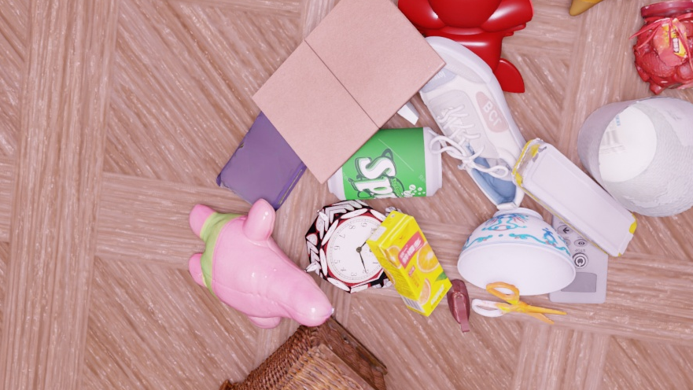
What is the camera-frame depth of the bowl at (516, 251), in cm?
91.3
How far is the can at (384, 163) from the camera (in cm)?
90.9
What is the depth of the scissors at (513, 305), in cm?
95.7
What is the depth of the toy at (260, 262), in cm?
90.4
